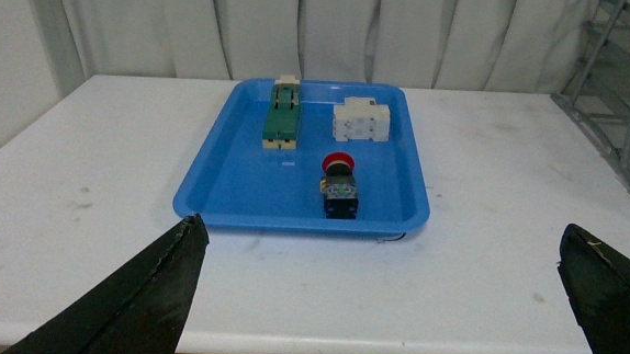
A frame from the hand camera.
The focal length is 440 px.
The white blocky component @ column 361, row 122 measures 76 mm across.
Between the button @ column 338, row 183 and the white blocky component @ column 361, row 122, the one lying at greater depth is the white blocky component.
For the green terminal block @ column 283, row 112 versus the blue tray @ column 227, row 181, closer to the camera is the blue tray.
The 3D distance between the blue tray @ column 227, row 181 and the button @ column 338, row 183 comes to 141 mm.
